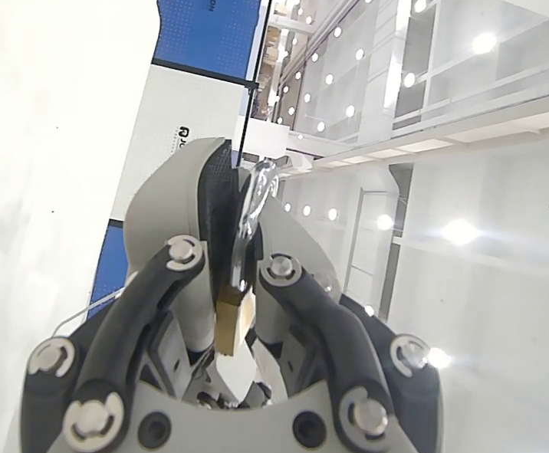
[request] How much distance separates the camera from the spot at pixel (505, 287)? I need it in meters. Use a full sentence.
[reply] The distance between the lens and the spot at pixel (505, 287) is 7.222 m.
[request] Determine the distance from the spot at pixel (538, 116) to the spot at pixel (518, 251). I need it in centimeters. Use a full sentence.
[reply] The spot at pixel (538, 116) and the spot at pixel (518, 251) are 251.3 cm apart.
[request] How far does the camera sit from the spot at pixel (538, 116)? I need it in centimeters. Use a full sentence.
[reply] The distance between the lens and the spot at pixel (538, 116) is 592.2 cm.
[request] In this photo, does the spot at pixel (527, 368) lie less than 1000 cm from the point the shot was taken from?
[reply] yes
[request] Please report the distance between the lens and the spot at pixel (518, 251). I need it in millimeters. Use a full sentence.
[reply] Measured from the camera, the spot at pixel (518, 251) is 7122 mm away.
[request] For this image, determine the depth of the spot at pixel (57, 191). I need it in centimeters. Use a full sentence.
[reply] From the viewpoint of this photo, the spot at pixel (57, 191) is 35.9 cm away.
